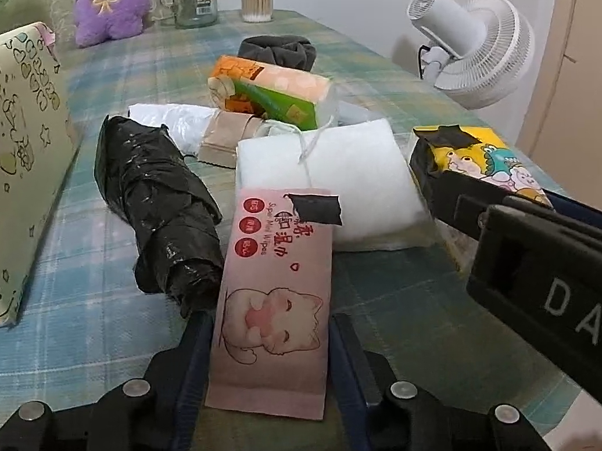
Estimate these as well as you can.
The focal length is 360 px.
To grasp the pink pack @ <273, 306>, what opening width is needed, in centimetres? No need to be exact. Tell me briefly. Looks like 4 cm.
For my depth test, please say which of the pink pack @ <273, 306> and the purple plush @ <111, 2> is the farther object. Answer in a sentence. The purple plush is deeper.
